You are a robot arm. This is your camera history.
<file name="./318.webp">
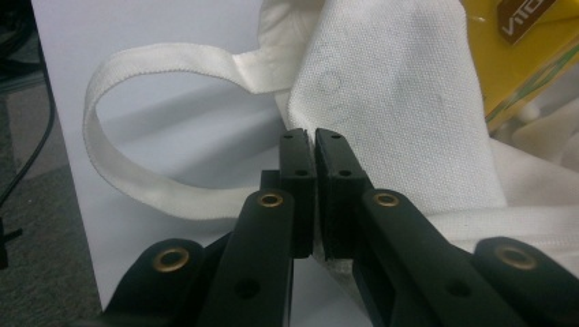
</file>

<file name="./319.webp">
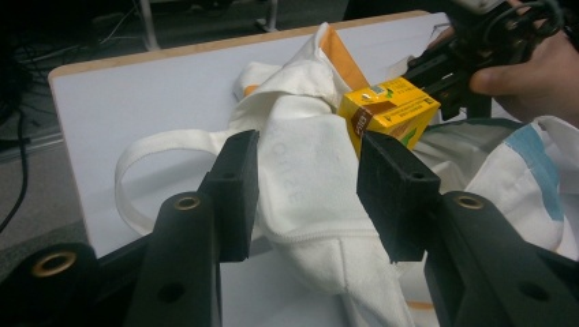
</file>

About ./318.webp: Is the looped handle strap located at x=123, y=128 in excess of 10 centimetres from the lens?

Yes.

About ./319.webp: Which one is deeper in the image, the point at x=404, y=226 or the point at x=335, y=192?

The point at x=335, y=192 is further away.

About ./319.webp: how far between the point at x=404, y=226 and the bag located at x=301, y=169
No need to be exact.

Straight line: 11 centimetres.

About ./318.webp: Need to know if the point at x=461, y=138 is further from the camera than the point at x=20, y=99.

No.

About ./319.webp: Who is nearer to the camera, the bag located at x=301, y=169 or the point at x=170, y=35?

The bag located at x=301, y=169 is nearer.

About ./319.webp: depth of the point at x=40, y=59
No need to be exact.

It's roughly 146 centimetres from the lens.

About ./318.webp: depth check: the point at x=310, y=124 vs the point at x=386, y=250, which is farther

The point at x=310, y=124 is more distant.

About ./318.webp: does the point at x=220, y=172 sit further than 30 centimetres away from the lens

No.

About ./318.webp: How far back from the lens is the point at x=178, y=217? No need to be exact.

Its depth is about 16 centimetres.

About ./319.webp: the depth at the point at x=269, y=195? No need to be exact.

I'd estimate 18 centimetres.

